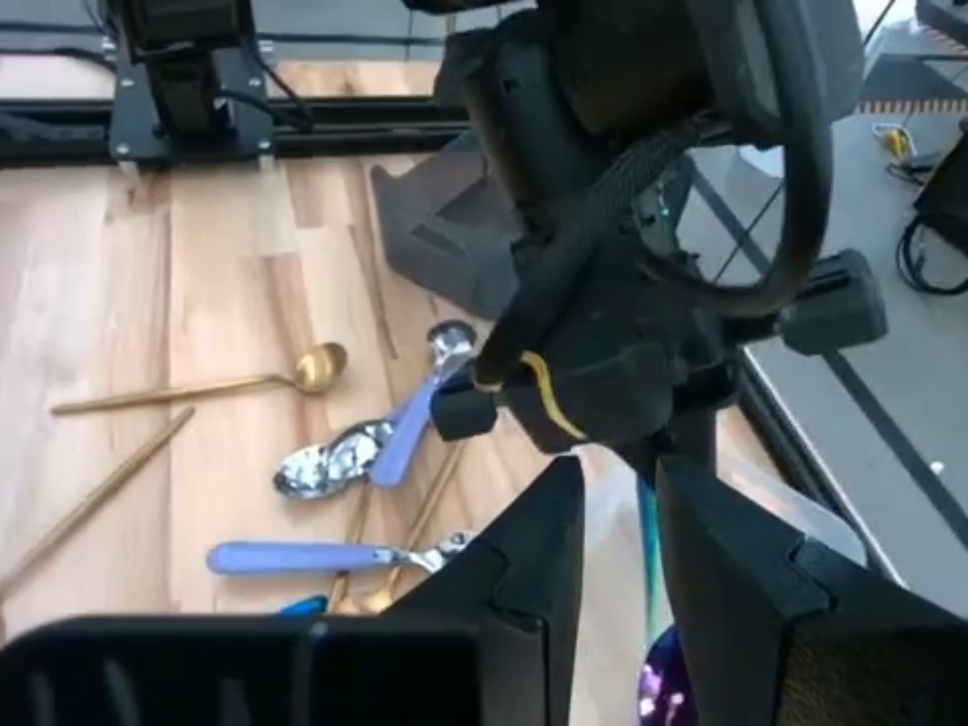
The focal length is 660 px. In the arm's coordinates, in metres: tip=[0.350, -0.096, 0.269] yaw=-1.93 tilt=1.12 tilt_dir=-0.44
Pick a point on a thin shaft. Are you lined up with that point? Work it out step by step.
Thin shaft: at (130, 466)
Going straight down, the gripper lands: below the picture
Gap right in the picture: about -0.225 m
Gap up in the picture: about 0.154 m
Picture right, in the arm's axes = (cos(yaw), sin(yaw)) = (cos(-1.93), sin(-1.93)) = (-0.352, -0.936)
Picture up, in the arm's axes = (-sin(yaw), cos(yaw)) = (0.936, -0.352)
Move = gap right * picture right + gap up * picture up = -0.225 * (-0.352, -0.936) + 0.154 * (0.936, -0.352) = (0.223, 0.156) m
Target = tip + move = (0.350, -0.096) + (0.223, 0.156) = (0.573, 0.060) m
Length of the move = sqrt(0.223^2 + 0.156^2) = 0.272 m
Lined up (within 0.02 m)? 0.272 >= 0.02, so no
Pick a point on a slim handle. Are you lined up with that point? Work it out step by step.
Slim handle: at (236, 557)
Going straight down, the gripper lands: below the picture
Gap right in the picture: about -0.144 m
Gap up in the picture: about 0.099 m
Picture right, in the arm's axes = (cos(yaw), sin(yaw)) = (cos(-1.93), sin(-1.93)) = (-0.352, -0.936)
Picture up, in the arm's axes = (-sin(yaw), cos(yaw)) = (0.936, -0.352)
Move = gap right * picture right + gap up * picture up = -0.144 * (-0.352, -0.936) + 0.099 * (0.936, -0.352) = (0.143, 0.100) m
Target = tip + move = (0.350, -0.096) + (0.143, 0.100) = (0.493, 0.004) m
Length of the move = sqrt(0.143^2 + 0.100^2) = 0.174 m
Lined up (within 0.02 m)? 0.174 >= 0.02, so no
